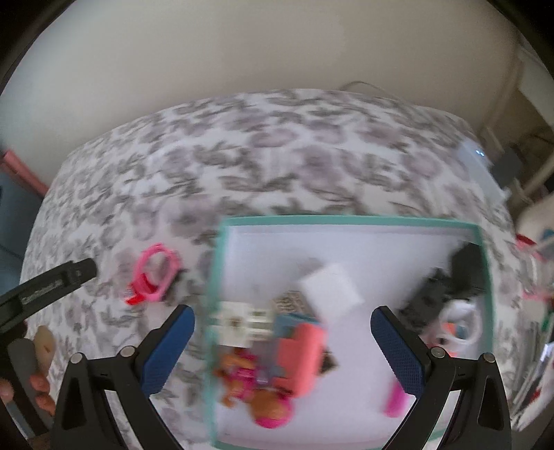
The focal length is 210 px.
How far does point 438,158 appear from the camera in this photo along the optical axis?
0.241 metres

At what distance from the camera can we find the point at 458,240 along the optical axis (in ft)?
0.633

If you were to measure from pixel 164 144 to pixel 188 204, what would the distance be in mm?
185

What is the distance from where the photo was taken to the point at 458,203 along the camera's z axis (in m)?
0.213

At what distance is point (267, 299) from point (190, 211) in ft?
0.461

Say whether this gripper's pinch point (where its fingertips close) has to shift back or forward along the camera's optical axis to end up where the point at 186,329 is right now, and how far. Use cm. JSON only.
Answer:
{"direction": "back", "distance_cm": 3.7}

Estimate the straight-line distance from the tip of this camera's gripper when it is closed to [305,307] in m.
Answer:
0.054

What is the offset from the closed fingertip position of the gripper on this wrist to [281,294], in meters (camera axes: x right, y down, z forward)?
(0.000, 0.012, 0.072)

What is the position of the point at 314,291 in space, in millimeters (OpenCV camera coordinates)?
(28, 39, 172)

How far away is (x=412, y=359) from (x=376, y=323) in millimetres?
35

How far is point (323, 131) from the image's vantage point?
27.5 centimetres

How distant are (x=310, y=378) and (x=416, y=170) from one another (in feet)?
0.916

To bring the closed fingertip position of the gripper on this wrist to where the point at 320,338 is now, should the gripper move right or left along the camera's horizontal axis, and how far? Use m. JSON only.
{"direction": "right", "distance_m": 0.028}

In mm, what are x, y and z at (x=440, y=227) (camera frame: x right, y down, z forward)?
(178, -18, 187)

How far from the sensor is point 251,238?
0.225m

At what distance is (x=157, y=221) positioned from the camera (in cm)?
25.4

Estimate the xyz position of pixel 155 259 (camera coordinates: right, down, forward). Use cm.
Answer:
(-15.7, 1.9, 23.5)

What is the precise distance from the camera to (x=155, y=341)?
2.75 inches

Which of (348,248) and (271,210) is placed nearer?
(348,248)

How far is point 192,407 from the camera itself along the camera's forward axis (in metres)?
0.166

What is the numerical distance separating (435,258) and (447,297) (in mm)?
54

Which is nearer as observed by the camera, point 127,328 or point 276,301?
point 276,301

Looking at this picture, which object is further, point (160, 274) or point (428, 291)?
point (160, 274)

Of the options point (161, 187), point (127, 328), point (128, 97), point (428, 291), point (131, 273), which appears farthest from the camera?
point (128, 97)

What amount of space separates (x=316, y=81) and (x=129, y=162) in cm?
40.7

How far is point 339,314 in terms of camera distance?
0.162 m

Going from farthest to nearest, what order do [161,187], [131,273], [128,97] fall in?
[128,97], [161,187], [131,273]
